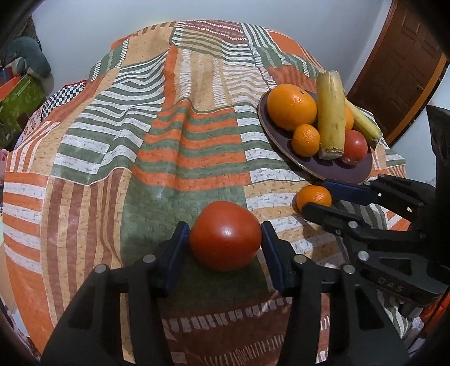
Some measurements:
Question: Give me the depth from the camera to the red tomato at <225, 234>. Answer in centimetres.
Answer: 9.5 centimetres

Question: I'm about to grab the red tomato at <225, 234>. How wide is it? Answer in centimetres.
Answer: 4.4 centimetres

